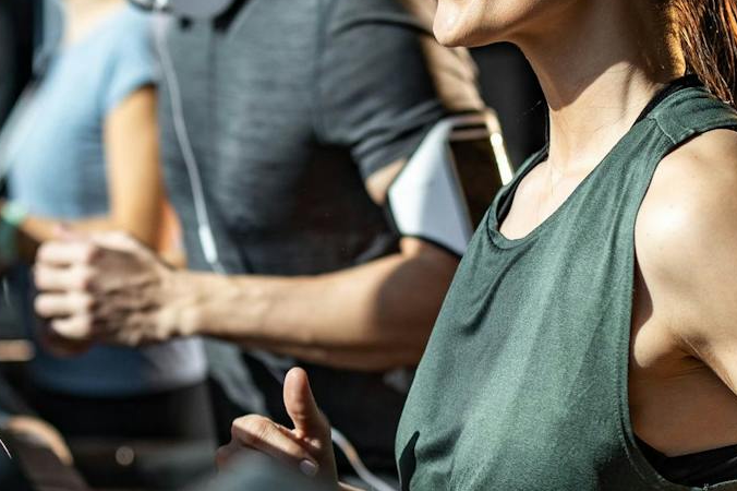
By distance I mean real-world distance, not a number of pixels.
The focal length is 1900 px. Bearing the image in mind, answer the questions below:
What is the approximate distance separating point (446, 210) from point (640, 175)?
1.56ft

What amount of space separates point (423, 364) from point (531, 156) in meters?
0.15

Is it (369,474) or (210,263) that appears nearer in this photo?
(369,474)

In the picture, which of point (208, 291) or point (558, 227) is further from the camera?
point (208, 291)

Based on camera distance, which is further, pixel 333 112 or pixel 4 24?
pixel 4 24

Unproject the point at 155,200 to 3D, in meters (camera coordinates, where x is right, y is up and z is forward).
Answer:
(-0.28, 0.06, 2.48)

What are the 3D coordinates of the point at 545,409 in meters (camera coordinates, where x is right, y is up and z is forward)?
(0.09, -0.09, 1.01)

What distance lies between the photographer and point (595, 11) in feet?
3.46

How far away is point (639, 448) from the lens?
1.00m

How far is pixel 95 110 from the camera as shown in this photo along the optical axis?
8.92ft

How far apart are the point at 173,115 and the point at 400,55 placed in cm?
42

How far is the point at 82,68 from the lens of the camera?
273 cm

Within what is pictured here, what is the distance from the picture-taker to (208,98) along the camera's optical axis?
5.78 feet

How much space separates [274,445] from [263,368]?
0.47 meters

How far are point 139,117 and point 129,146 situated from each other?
50 millimetres

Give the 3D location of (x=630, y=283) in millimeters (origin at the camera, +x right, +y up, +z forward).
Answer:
(135, -19, 974)

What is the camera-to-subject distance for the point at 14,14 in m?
6.76

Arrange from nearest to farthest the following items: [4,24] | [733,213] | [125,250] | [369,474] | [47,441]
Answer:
[733,213] < [369,474] < [125,250] < [47,441] < [4,24]

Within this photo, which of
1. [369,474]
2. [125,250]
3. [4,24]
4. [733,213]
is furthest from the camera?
[4,24]

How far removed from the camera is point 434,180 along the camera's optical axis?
4.85ft

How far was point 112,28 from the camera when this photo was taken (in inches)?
107

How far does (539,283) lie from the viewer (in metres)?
1.05
